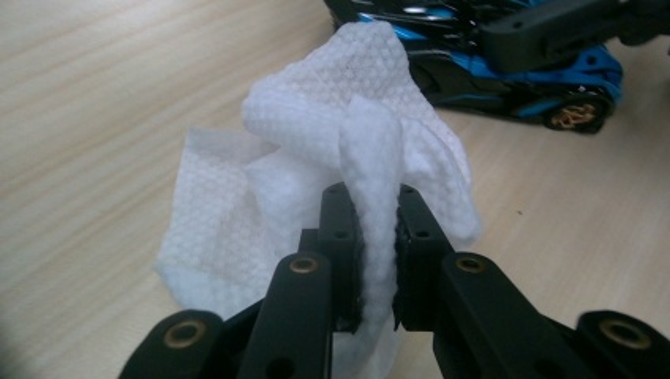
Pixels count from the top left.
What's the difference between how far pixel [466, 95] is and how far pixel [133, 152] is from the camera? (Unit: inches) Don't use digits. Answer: one inch
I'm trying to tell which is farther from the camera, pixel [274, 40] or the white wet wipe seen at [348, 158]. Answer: pixel [274, 40]
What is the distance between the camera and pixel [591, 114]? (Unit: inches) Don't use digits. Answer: six inches
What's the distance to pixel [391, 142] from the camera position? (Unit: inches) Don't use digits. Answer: four inches
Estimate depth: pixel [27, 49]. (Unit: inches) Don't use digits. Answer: five inches
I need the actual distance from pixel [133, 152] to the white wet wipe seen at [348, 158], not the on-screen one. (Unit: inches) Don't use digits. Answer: three inches
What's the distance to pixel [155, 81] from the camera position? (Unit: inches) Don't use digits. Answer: five inches
